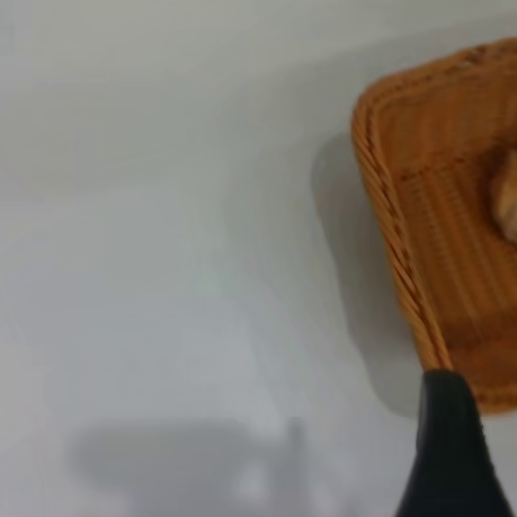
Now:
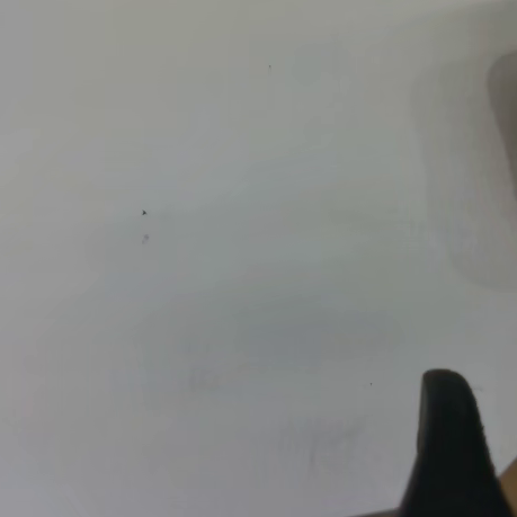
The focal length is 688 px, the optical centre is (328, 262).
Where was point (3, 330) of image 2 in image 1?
out of view
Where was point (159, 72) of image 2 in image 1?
out of view
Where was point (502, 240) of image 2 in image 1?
[336, 390]
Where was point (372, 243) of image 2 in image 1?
[190, 412]
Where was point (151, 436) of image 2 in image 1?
out of view
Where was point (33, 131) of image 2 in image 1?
out of view
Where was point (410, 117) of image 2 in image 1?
[225, 232]
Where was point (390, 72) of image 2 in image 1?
[197, 168]
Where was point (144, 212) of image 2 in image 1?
out of view
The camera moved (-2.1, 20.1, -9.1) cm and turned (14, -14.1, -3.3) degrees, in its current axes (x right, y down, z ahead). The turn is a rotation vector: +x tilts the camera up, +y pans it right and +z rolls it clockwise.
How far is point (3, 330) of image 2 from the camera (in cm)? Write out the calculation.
In image 1: out of view, so can't triangulate
Depth ≈ 46.2 cm
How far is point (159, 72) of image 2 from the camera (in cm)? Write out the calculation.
In image 1: out of view, so can't triangulate
Depth ≈ 55.8 cm
